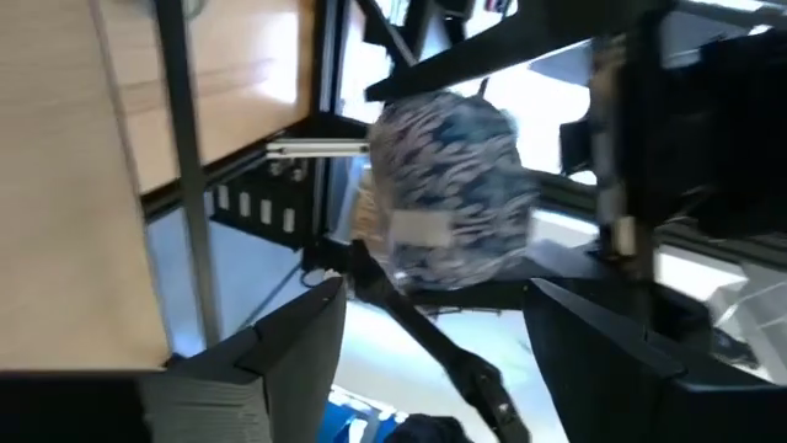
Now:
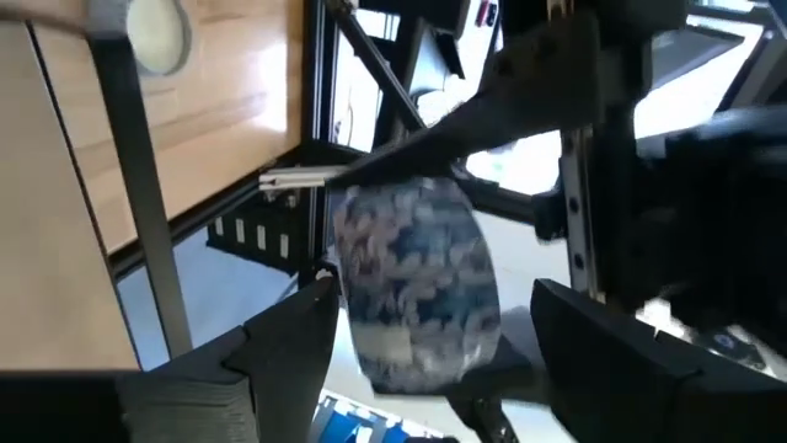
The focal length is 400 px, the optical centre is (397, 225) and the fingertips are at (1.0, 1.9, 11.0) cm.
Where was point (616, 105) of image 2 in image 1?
[652, 11]
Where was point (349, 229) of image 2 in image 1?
[390, 126]
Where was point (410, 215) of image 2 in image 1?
[452, 110]
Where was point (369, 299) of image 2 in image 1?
[411, 184]
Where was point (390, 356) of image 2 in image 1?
[429, 243]
